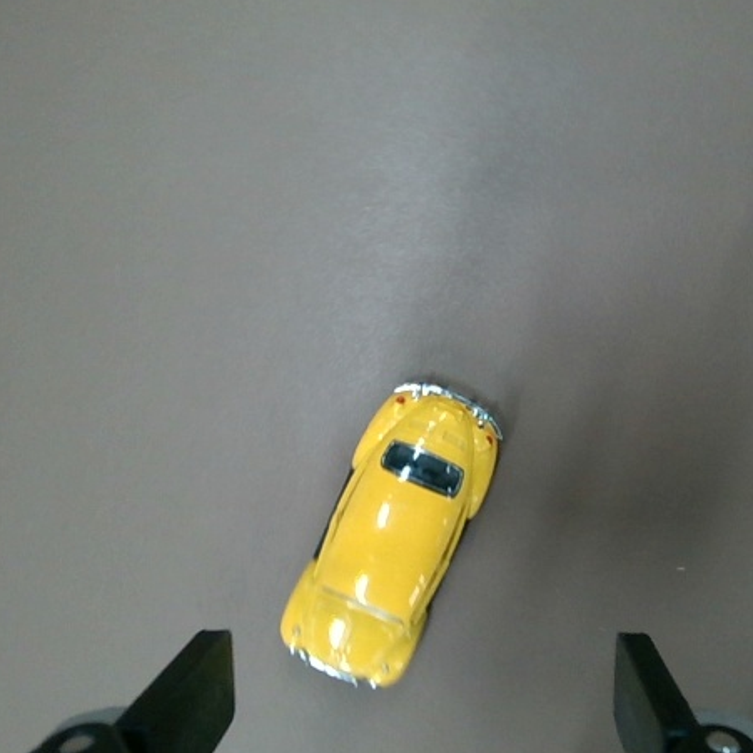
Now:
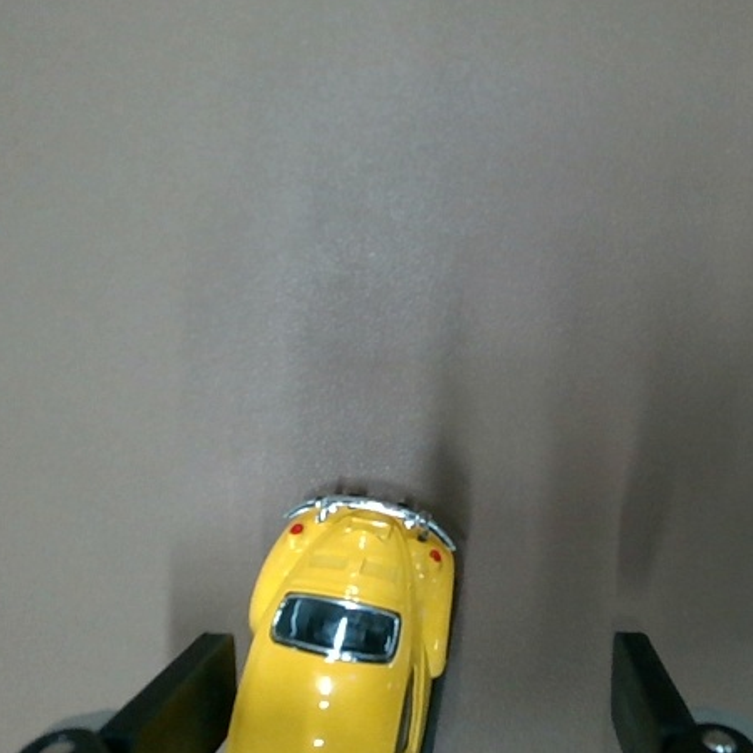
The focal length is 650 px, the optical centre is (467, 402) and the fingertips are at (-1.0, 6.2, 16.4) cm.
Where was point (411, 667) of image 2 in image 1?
[463, 507]
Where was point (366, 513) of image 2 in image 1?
[447, 400]
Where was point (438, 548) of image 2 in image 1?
[491, 435]
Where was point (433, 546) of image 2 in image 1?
[488, 433]
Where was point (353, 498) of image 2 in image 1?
[439, 388]
